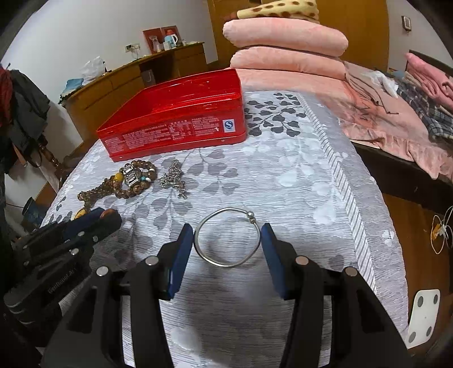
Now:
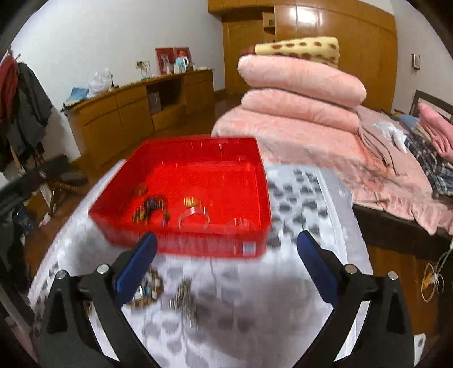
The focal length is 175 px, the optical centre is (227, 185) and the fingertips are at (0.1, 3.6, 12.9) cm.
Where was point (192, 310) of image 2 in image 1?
[181, 184]
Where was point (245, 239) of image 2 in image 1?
[224, 118]
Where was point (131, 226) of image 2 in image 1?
[131, 127]
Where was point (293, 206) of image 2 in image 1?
[273, 111]
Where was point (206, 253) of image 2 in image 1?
[195, 143]
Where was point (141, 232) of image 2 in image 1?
[140, 129]
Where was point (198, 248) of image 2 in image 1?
[187, 132]
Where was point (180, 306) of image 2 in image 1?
[170, 183]
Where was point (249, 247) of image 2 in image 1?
[229, 124]
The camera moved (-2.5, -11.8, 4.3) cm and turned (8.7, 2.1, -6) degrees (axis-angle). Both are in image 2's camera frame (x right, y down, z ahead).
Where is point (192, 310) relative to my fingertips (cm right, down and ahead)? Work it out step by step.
In image 1: (181, 184)
Lens distortion: too large to triangulate
Depth by eye ≈ 15.7 cm
Right of the camera ≈ -3.9 cm
Down from the camera ≈ 14.0 cm
From the fingertips = (right, down, depth) - fingertips = (-3.9, 14.0, 15.7) - (0.1, 3.6, 12.9) = (-4.0, 10.4, 2.8) cm
Between the fingers? no
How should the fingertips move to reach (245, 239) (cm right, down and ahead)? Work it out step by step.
In image 1: (224, 118)
Lens distortion: too large to triangulate
Depth by eye ≈ 17.6 cm
Right of the camera ≈ 1.9 cm
Down from the camera ≈ 5.6 cm
From the fingertips = (right, down, depth) - fingertips = (1.9, 5.6, 17.6) - (0.1, 3.6, 12.9) = (1.8, 2.0, 4.7) cm
Between the fingers? no
